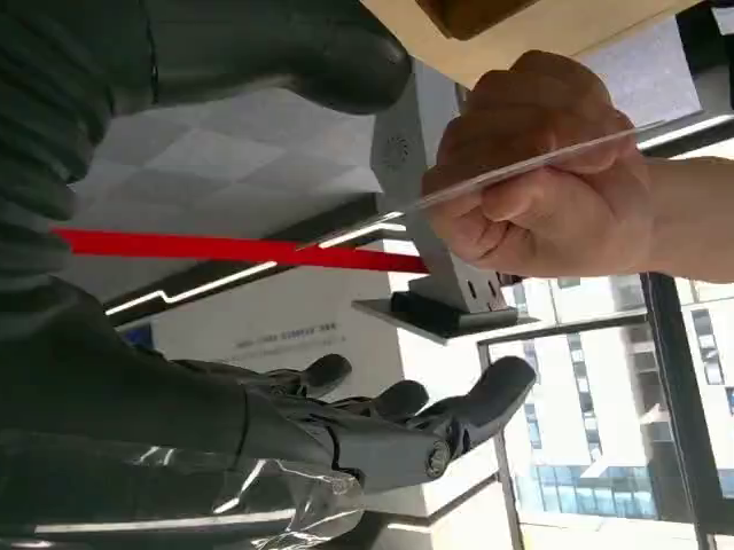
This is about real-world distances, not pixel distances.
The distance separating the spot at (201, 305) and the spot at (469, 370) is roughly 2.24 m.
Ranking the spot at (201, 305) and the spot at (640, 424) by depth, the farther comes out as the spot at (201, 305).
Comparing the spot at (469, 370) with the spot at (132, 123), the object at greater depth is the spot at (469, 370).
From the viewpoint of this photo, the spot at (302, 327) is 3.49 m away.
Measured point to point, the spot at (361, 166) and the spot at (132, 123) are 1.14 m apart.
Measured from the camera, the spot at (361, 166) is 2.74 m away.
